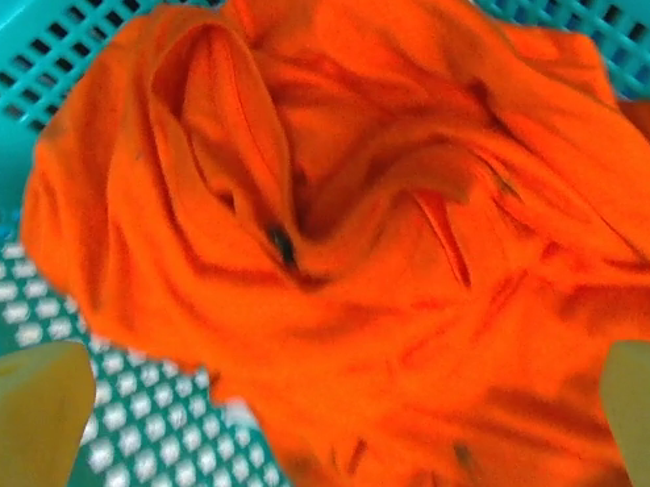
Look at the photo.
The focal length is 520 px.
[INFO] the orange cloth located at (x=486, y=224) distance from viewpoint (millimeters): 178
[INFO] the orange cloth side relative to gripper (left/right): right
